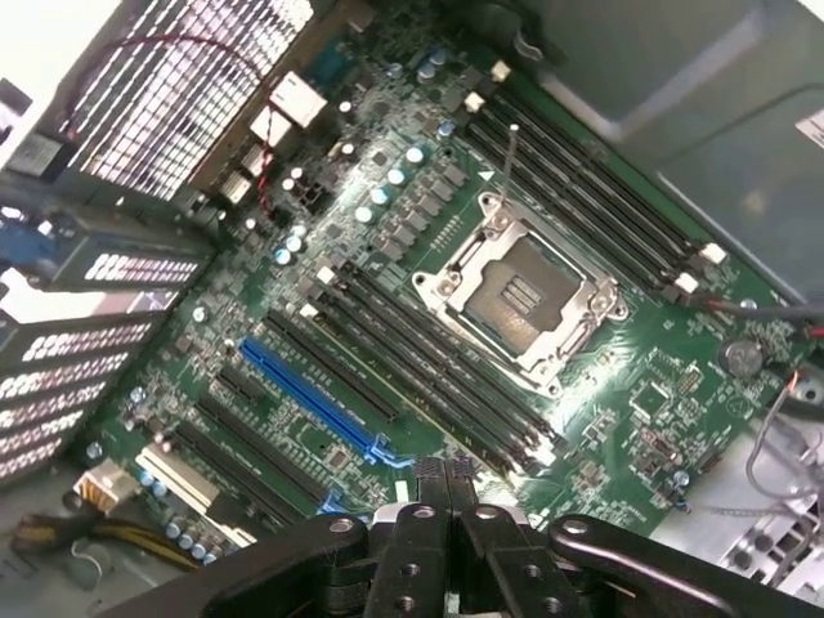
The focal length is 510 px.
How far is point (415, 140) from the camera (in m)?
0.274
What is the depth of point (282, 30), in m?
0.224
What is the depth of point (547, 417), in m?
0.280
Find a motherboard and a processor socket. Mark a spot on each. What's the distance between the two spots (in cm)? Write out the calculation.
Motherboard: at (453, 280), depth: about 27.5 cm
Processor socket: at (519, 292), depth: about 27.5 cm
Offset in the image plane: about 3.6 cm
Depth offset = 27.5 - 27.5 = 0.0 cm
Distance = sqrt(offset in the image plane^2 + depth offset^2) = sqrt(3.6^2 + 0.0^2) = 3.6 cm
